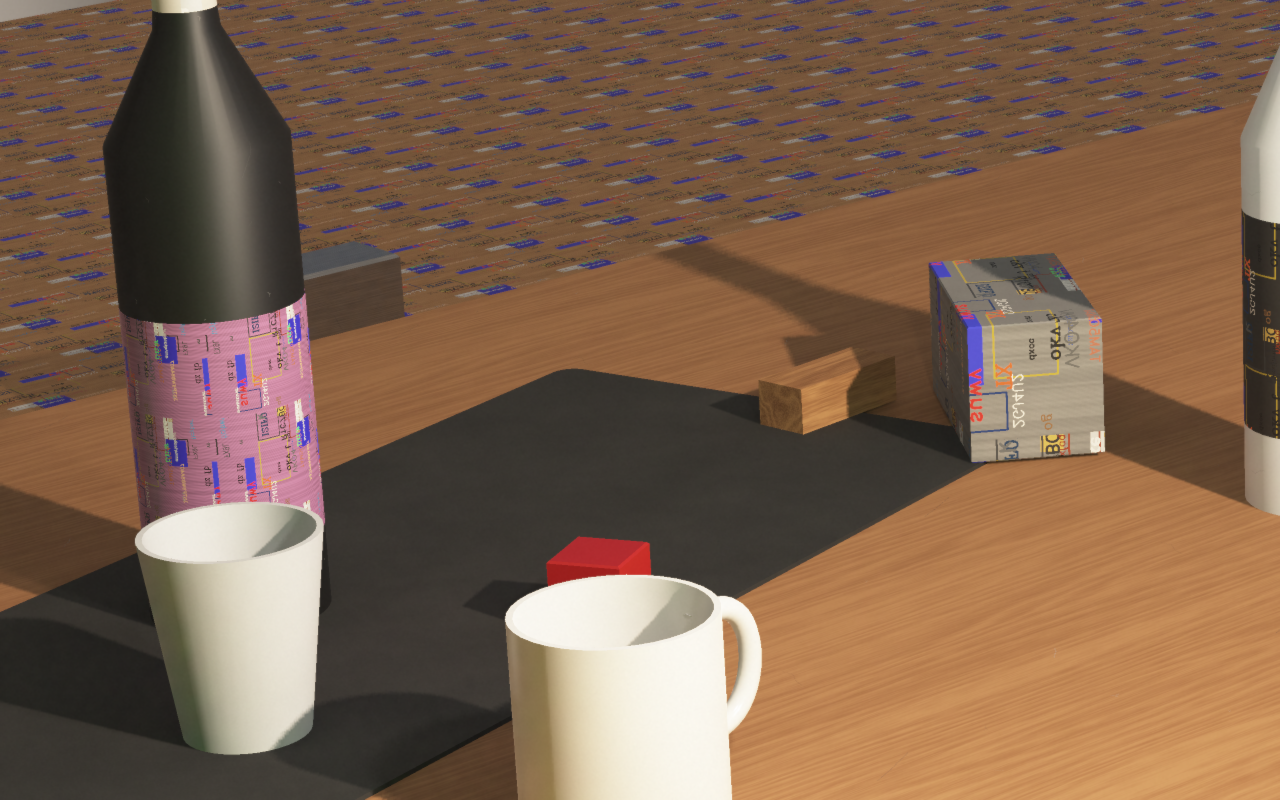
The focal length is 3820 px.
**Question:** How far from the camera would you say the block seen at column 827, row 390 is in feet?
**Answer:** 6.8 ft

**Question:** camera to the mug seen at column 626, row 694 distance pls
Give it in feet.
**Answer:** 5.0 ft

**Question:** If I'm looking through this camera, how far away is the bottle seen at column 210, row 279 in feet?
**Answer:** 5.8 ft

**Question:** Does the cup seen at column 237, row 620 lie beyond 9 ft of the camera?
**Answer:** no

